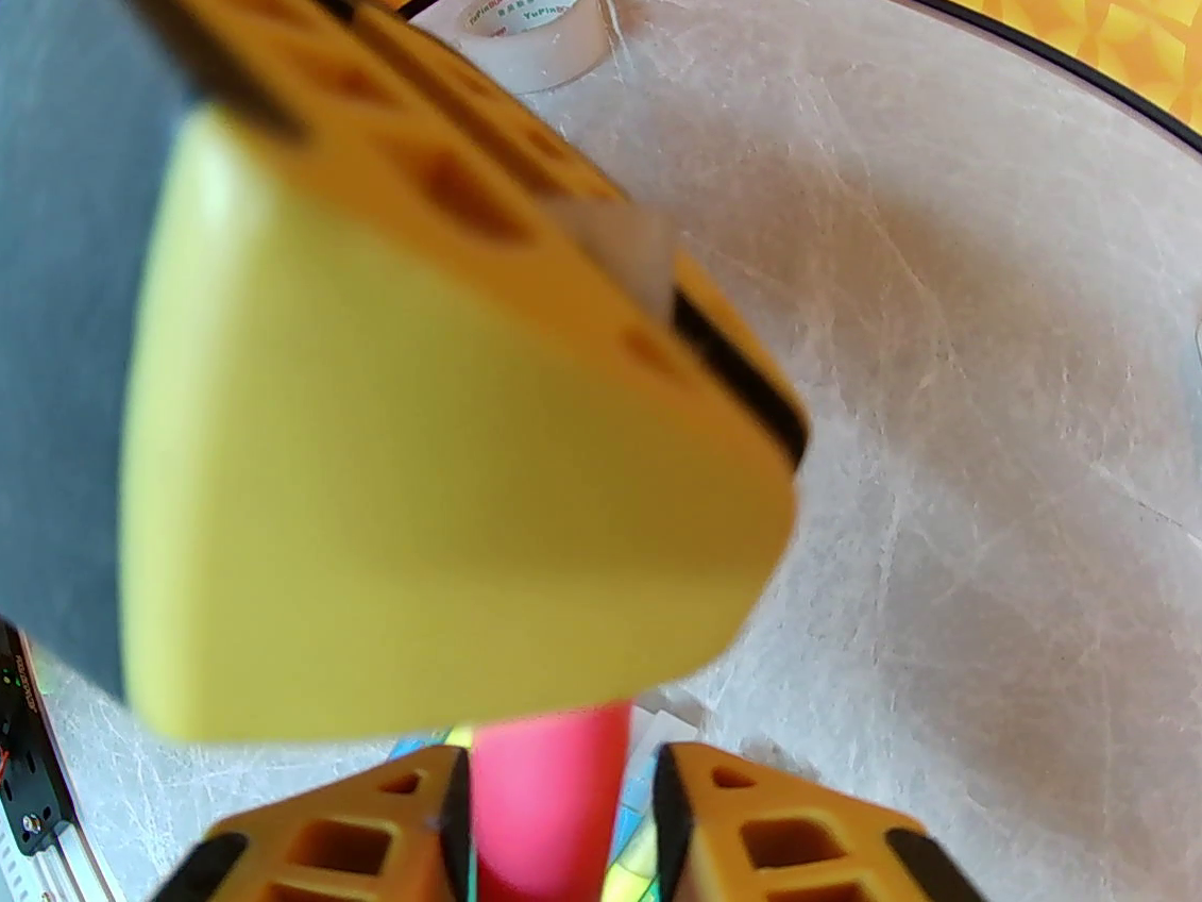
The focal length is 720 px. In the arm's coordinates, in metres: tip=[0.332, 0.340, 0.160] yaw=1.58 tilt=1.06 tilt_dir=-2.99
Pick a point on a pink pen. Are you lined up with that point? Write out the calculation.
Pink pen: at (545, 836)
Spot straight below the gripper: (560, 753)
Offset right in the image ≈ 0.001 m
Offset up in the image ≈ -0.012 m
Image right, in the arm's axes = (cos(yaw), sin(yaw)) = (cos(1.58), sin(1.58)) = (-0.009, 1.000)
Image up, in the arm's axes = (-sin(yaw), cos(yaw)) = (-1.000, -0.009)
Move = offset right × image right + offset up × image up = 0.001 × (-0.009, 1.000) + (-0.012) × (-1.000, -0.009) = (0.012, 0.001) m
Goal = tip + move = (0.332, 0.340) + (0.012, 0.001) = (0.344, 0.341) m
Distance to move = √(0.012² + 0.001²) = 0.012 m
Lined up (within 0.02 m)? 0.012 < 0.02, so yes
